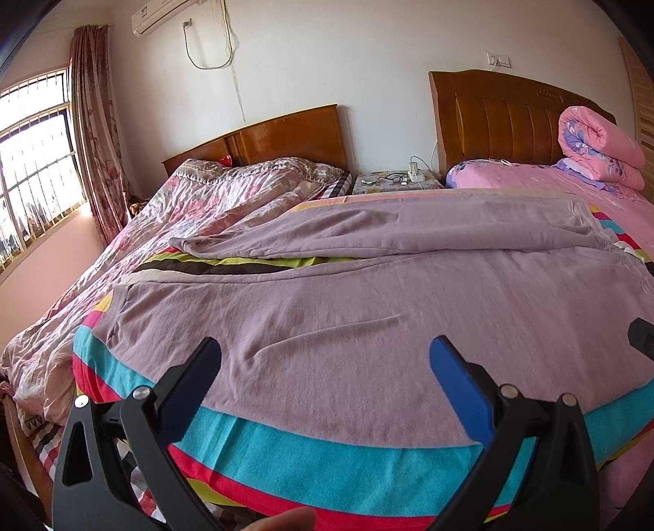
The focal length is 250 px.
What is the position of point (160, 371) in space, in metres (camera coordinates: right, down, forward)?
(-0.189, 0.118, 0.224)

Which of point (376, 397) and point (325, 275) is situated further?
point (325, 275)

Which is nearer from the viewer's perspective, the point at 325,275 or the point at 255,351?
the point at 255,351

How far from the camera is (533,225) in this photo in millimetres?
283

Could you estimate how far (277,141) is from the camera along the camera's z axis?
151.9cm

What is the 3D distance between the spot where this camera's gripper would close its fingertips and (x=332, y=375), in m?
0.103

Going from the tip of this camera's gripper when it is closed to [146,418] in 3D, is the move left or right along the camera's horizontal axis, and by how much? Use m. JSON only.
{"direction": "left", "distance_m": 0.053}

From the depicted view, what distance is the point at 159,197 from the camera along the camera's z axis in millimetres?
1411

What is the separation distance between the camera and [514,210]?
37.9 cm

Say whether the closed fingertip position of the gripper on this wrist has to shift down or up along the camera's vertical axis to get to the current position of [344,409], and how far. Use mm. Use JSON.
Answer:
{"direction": "down", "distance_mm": 81}

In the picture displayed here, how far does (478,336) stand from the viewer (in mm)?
207

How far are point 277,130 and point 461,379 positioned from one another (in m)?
1.734

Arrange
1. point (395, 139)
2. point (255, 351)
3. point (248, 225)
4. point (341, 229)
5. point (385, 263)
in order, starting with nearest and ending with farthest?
point (255, 351), point (385, 263), point (341, 229), point (248, 225), point (395, 139)

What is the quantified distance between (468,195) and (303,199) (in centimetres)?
86.7

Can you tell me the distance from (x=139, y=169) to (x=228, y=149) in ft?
3.621

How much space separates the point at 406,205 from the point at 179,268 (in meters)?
0.457

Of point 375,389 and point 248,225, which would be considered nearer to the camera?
point 375,389

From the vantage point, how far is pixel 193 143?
5.346 feet

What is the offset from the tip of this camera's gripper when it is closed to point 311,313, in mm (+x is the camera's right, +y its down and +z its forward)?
(-16, 16, 153)

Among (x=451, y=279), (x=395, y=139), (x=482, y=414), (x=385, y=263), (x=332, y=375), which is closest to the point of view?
(x=482, y=414)

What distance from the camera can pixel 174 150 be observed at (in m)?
1.676

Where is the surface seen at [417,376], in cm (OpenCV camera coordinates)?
(8.0, 9.3, 19.3)

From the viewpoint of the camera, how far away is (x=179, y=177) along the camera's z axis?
147.1cm

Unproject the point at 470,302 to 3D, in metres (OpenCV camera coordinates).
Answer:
(0.160, 0.038, 0.243)

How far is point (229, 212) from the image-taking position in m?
1.011

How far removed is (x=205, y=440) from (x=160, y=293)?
238 mm

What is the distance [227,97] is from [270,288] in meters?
1.768
